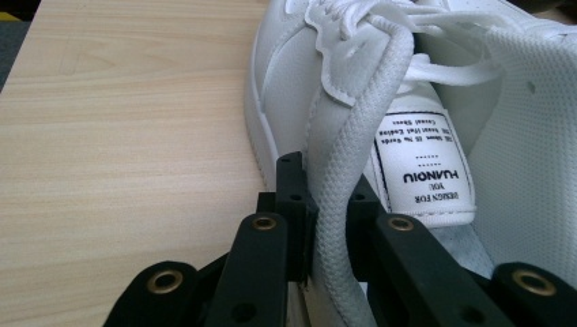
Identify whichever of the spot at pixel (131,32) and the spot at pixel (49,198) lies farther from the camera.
spot at pixel (131,32)
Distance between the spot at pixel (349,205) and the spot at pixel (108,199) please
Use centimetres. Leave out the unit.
13.0
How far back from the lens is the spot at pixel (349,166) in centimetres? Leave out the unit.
8.1
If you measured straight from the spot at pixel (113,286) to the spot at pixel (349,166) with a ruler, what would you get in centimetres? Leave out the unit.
12.0
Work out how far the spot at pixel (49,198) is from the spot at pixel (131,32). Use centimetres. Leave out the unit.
13.6
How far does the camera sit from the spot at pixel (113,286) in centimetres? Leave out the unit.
13.1
